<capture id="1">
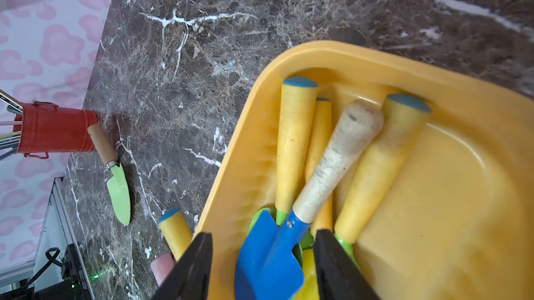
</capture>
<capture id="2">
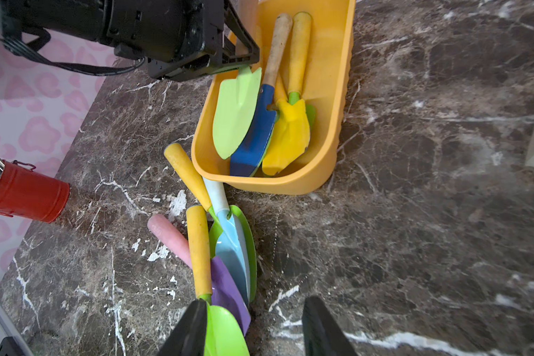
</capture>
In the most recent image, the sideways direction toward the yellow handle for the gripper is left.
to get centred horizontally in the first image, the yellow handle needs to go left.
